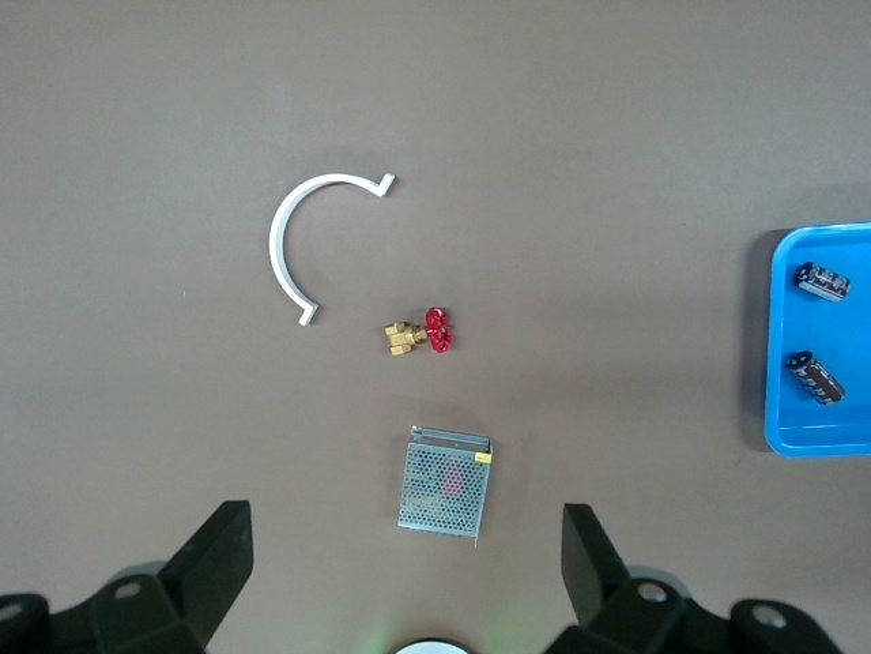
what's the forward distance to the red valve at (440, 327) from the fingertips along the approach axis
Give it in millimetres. 437 mm.
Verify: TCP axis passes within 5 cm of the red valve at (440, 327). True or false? True.
